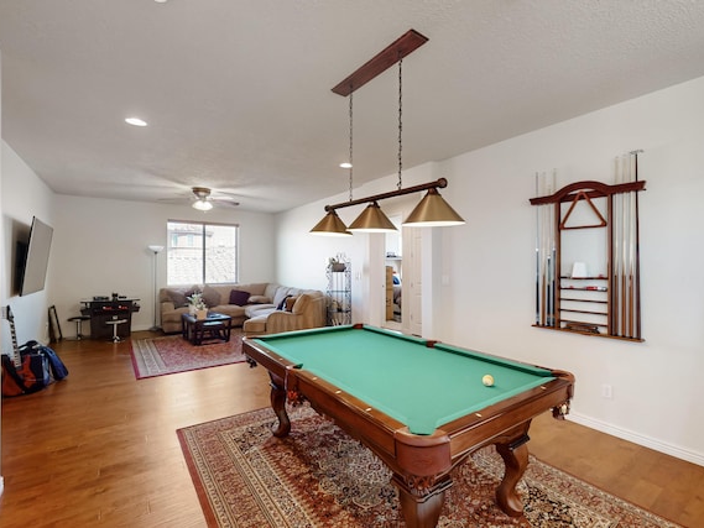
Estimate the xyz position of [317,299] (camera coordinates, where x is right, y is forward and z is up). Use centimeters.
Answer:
(-63, 619, -65)

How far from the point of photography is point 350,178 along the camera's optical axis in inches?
191

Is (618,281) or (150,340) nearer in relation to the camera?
(618,281)

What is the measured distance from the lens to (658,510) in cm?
195

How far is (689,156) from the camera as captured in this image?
2461 mm

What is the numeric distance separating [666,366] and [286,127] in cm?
373

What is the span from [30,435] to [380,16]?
3976 millimetres

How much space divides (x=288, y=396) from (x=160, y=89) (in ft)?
7.86

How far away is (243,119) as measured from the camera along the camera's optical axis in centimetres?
308

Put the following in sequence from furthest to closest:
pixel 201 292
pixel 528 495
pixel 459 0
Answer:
pixel 201 292 > pixel 528 495 > pixel 459 0

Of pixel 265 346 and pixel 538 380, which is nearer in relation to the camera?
pixel 538 380

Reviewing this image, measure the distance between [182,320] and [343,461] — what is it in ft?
16.9

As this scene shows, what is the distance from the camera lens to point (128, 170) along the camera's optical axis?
468 cm

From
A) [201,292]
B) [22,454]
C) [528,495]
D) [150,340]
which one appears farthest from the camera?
[201,292]

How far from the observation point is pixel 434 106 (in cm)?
282

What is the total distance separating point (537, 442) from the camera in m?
2.71

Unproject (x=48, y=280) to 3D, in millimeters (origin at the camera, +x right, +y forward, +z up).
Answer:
(-5365, 6031, -285)

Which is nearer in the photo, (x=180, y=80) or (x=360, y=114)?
(x=180, y=80)

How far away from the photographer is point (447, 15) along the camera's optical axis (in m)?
1.77

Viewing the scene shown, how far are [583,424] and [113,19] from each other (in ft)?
14.6

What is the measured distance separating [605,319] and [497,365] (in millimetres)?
1482

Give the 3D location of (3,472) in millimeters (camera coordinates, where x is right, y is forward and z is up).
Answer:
(-2335, 2281, -1399)

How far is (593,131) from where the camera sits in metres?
2.93
